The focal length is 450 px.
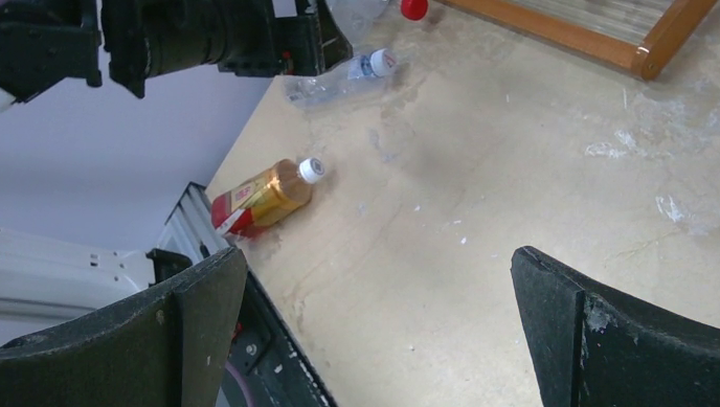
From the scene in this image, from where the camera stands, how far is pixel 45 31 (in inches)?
10.98

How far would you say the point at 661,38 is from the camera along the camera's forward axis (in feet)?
1.149

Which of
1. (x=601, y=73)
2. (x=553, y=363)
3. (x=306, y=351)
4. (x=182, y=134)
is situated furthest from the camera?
(x=182, y=134)

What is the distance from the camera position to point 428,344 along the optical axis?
0.447m

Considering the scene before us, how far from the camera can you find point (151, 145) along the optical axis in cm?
77.1

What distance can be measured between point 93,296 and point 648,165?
1.825 ft

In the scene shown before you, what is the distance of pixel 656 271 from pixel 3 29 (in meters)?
0.471

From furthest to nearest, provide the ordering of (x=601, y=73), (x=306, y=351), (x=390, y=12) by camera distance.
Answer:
(x=390, y=12) > (x=306, y=351) > (x=601, y=73)

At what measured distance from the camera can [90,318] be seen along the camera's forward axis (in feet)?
0.302

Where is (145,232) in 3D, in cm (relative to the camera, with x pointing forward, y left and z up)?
(85.5, 39.6, -5.5)

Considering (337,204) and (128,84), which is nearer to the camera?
(128,84)

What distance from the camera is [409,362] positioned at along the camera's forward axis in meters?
0.455

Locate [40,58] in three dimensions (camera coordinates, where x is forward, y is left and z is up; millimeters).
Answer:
(289, 199, 91)

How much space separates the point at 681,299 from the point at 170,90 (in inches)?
28.71

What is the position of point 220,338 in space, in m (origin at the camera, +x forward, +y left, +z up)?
(0.127, 0.039, -0.038)

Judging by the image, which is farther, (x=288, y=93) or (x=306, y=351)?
(x=288, y=93)

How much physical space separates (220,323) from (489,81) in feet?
1.442

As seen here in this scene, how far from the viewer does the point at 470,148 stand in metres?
0.481

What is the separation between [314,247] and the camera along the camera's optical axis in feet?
1.954

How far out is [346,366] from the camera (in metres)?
0.506

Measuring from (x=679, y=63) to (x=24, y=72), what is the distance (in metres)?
0.491

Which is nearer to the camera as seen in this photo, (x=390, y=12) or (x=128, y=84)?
(x=128, y=84)

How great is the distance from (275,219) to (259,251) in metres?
0.070
